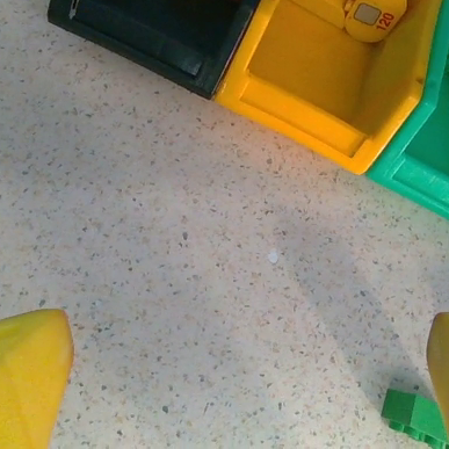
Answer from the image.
**Of the two sideways gaps around the yellow bin at x=319, y=79, is the gap to the left border the smaller one?**
no

**Suppose the picture is rotated 180 degrees. Which side of the gripper would the small green brick at x=414, y=412 then be on, right or left?**
left

**Which of the image's two halves, left or right, should you print if you want the part of the yellow bin at x=319, y=79 out of the print?**
left

**With x increasing rightward, is the step dx from the image centre to the black bin at x=132, y=21 positive?**
no

